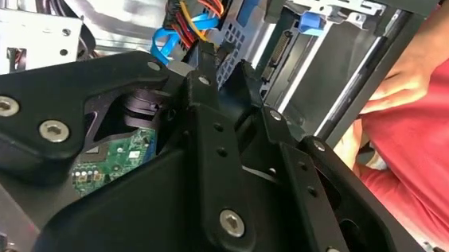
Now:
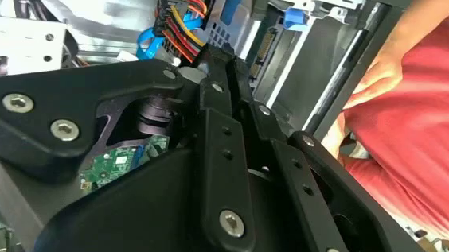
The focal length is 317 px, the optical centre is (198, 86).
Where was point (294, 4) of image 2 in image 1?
[310, 8]
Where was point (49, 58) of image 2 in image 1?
[66, 52]
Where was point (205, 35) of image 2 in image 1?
[221, 35]
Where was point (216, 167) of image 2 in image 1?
[214, 166]
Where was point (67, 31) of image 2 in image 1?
[84, 26]
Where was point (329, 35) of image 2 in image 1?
[346, 40]
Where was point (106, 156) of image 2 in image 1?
[119, 149]
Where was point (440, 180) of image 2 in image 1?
out of view
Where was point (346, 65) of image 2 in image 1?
[363, 72]
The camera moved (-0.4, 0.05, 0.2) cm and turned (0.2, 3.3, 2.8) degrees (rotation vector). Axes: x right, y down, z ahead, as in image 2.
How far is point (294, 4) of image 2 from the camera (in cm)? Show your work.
Match in image 1: (310, 8)
Lens distortion: small
With the camera's turn undone = (310, 8) rotated by (-0.2, -3.3, -2.8) degrees = (286, 6)
Disparity in x = 286 - 294 = -8 px, too small to triangulate
Depth ≈ 19.4 cm
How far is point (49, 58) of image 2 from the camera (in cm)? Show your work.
Match in image 1: (66, 52)
Lens distortion: small
With the camera's turn undone = (66, 52) rotated by (-0.2, -3.3, -2.8) degrees = (43, 59)
Disparity in x = 43 - 49 = -6 px, too small to triangulate
Depth ≈ 13.8 cm
